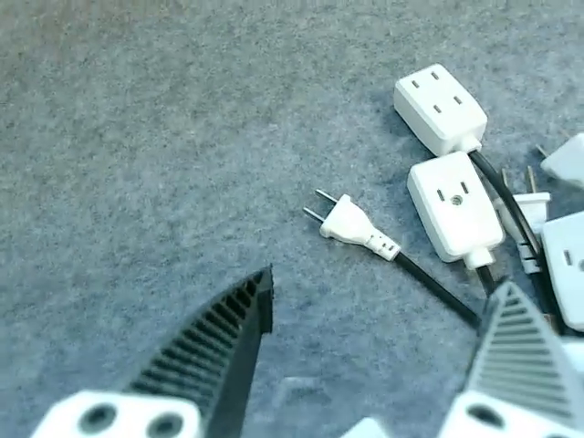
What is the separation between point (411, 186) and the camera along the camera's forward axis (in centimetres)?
21.7

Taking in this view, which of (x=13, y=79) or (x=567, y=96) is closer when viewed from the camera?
(x=567, y=96)

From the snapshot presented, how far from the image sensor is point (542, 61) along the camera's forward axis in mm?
233

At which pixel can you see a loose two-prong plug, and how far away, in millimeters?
(347, 222), 216 millimeters

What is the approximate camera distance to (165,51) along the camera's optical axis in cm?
28.5

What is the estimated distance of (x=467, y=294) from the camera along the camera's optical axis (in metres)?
0.20

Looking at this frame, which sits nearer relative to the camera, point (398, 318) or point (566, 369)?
point (566, 369)

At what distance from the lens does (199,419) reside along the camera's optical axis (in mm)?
75

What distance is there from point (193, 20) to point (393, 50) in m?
0.14

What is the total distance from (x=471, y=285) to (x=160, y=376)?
0.547 ft

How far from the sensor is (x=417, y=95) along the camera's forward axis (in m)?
0.22

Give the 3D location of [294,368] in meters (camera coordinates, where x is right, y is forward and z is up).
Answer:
(0.001, 0.209, -0.074)

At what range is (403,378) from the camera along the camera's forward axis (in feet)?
0.65

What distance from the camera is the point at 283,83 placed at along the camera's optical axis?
0.845ft

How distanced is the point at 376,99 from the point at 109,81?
18.3 cm

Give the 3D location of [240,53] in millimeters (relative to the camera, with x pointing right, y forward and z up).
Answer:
(-34, 271, 110)

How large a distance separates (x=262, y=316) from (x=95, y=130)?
217 millimetres

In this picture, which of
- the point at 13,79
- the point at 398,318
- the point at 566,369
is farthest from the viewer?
the point at 13,79
